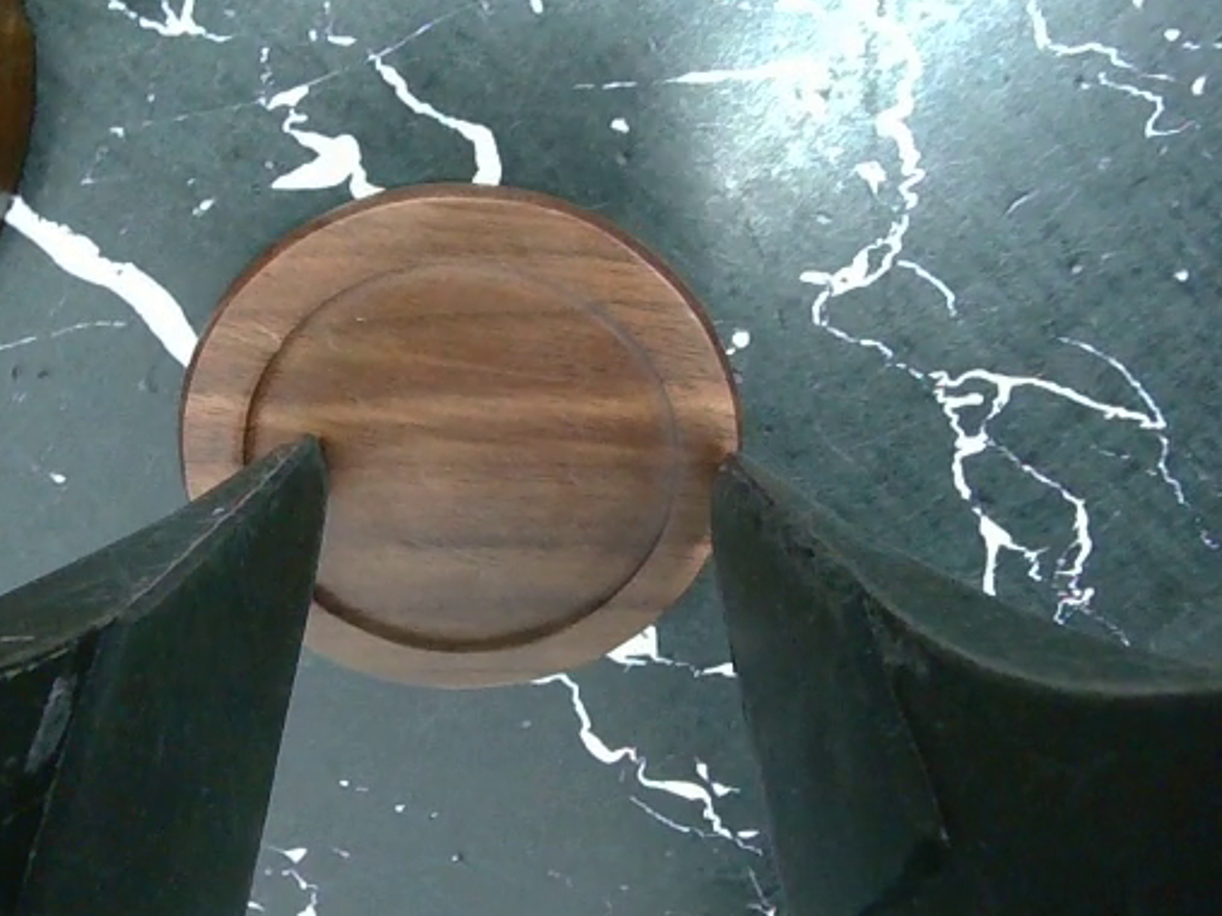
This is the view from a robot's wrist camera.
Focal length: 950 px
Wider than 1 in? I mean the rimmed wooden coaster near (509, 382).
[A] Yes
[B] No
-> [A]
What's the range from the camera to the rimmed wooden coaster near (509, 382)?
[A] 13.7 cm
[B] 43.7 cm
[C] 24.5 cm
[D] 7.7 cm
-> [A]
